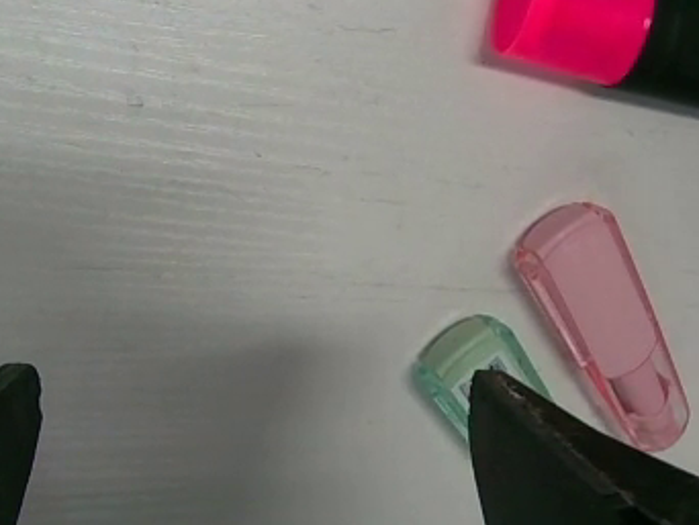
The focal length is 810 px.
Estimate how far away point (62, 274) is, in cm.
18.4
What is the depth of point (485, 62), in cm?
19.3
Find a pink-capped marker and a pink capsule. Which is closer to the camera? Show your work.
Pink-capped marker: at (673, 39), depth: about 18.6 cm
Pink capsule: at (601, 323), depth: about 21.3 cm
Depths: 18.6 < 21.3
Answer: pink-capped marker
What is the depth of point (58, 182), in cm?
17.7
